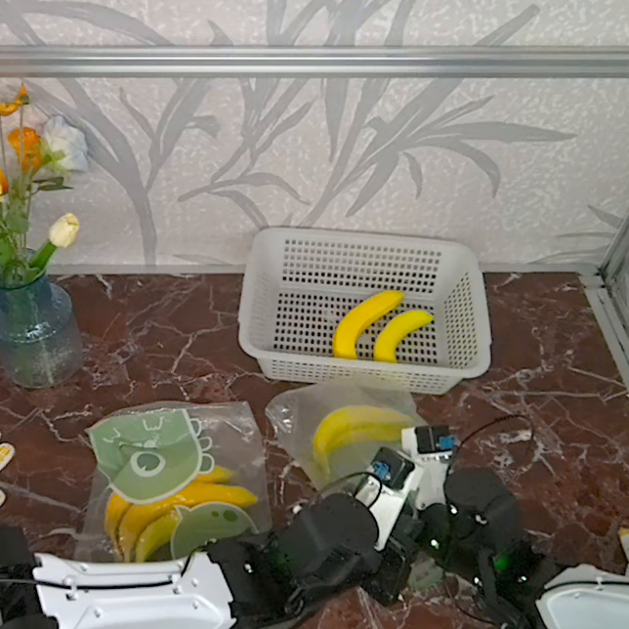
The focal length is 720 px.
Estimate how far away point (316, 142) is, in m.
1.089
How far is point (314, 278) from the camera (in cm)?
118.9
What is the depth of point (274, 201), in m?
1.172
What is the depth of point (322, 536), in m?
0.588
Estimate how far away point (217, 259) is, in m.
1.257
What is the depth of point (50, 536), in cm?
92.8
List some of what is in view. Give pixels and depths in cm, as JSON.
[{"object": "blue glass vase", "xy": [32, 330], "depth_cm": 100.3}]
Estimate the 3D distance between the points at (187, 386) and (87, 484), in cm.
21.0
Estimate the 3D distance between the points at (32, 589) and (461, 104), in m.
0.888
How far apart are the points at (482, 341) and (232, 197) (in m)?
0.450
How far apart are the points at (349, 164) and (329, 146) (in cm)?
5.0
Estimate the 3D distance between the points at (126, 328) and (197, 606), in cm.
66.1
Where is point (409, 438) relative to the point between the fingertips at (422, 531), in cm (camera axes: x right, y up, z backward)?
-0.5, 9.6, -3.5
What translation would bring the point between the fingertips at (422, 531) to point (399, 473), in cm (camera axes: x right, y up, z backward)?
-4.7, 8.3, 10.3
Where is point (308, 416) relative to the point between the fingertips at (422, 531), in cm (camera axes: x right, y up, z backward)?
-10.6, 10.3, -18.6
